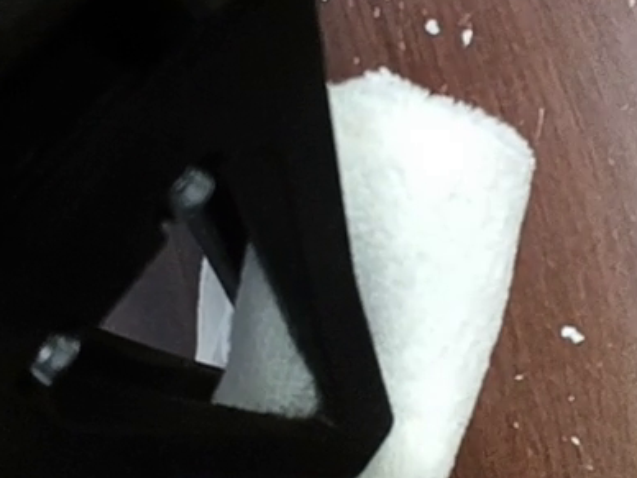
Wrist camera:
Input: Depth reading at the surface at (74,255), in meters? Just the number.
Output: 0.042
Input: What's the distance between the surface at (74,255) and the surface at (514,193), in meters? Just the number.
Output: 0.086
Input: the depth at the surface at (119,442), in meters? Just the number.
Output: 0.052
